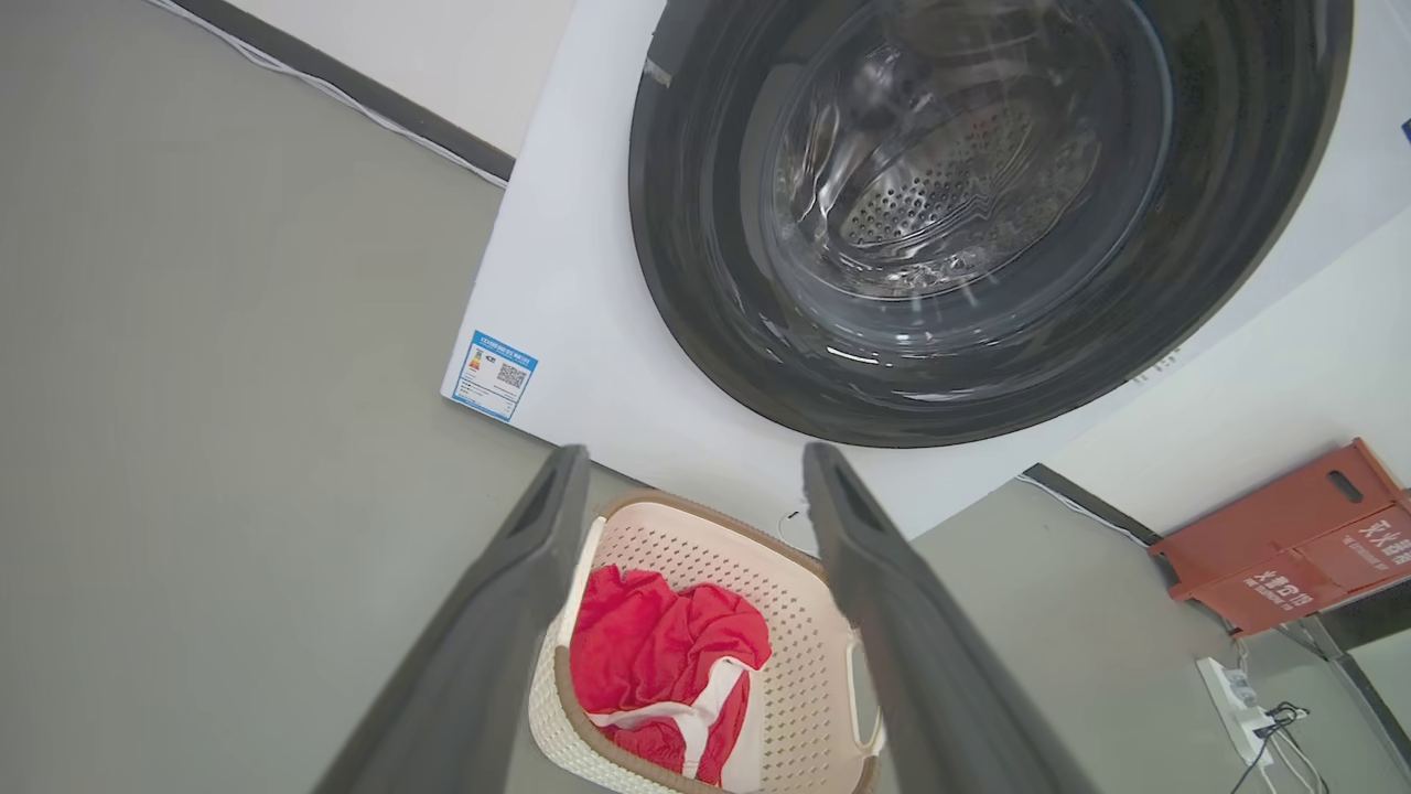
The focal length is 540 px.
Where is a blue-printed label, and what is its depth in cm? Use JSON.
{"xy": [497, 367], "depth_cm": 57.2}
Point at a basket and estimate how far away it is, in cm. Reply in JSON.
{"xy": [658, 533], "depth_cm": 54.2}
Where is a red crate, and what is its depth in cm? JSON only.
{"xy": [1281, 569], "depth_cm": 104.7}
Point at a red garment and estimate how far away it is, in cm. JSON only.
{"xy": [654, 635], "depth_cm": 52.4}
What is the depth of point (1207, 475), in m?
1.23
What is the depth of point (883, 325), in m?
0.51
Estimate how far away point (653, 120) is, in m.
0.37
